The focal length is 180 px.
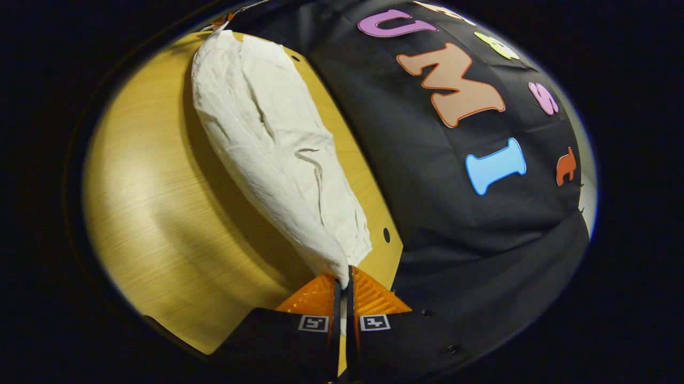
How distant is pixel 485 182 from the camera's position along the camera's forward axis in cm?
47.9

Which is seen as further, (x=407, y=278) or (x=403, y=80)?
(x=407, y=278)

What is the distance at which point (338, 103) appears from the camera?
652 mm

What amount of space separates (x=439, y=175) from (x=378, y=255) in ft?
1.250

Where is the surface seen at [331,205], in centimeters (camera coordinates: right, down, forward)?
(-2.3, 2.0, 34.2)

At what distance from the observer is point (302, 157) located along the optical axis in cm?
31.4

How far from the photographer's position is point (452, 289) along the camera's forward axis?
1.835 feet

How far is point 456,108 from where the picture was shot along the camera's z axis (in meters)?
0.431

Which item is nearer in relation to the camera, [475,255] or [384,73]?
[384,73]

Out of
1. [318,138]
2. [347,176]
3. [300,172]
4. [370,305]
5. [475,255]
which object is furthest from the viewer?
[475,255]

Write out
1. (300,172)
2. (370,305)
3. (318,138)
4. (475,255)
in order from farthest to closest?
(475,255), (318,138), (300,172), (370,305)

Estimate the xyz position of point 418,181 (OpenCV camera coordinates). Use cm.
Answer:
(27.9, -6.3, 58.5)

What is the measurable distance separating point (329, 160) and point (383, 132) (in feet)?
1.040

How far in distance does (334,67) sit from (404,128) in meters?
0.457

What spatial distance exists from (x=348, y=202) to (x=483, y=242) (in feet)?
2.278

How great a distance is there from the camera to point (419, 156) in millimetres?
555

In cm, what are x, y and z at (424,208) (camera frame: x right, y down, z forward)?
(31.6, 5.1, 61.3)

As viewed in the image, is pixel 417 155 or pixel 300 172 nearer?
pixel 300 172

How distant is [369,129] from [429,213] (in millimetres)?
439

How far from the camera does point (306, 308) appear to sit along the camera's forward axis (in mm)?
75

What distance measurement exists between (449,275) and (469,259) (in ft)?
0.448

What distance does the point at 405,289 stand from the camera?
61.9 centimetres

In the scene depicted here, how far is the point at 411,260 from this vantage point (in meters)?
0.704
